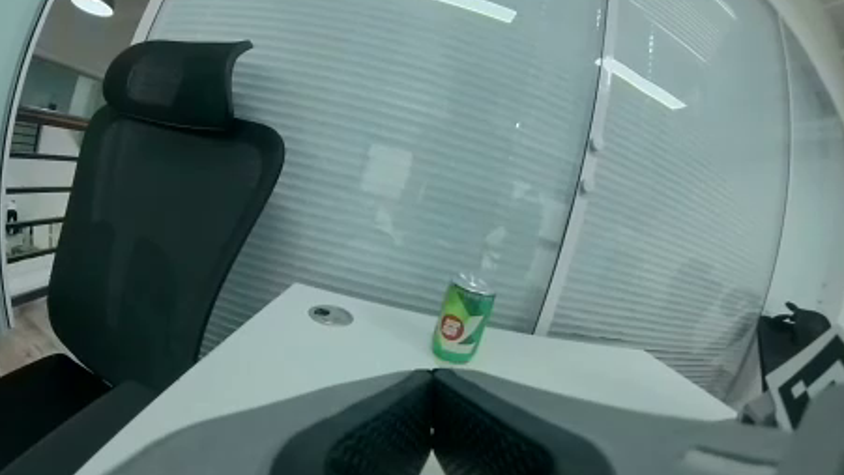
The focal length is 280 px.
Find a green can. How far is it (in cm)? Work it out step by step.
Pixel: (468, 300)
Edge pixels: (439, 311), (486, 327)
Size in pixels = √((486 - 439)² + (327 - 311)²) = 50 px
Physical size ≈ 6.3 cm
Distance from the camera = focal length · physical size / size in pixels = 280 · 6.3 / 50 = 35.3 cm
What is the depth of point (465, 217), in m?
0.564
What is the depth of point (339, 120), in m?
0.514
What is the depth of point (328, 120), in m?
0.511
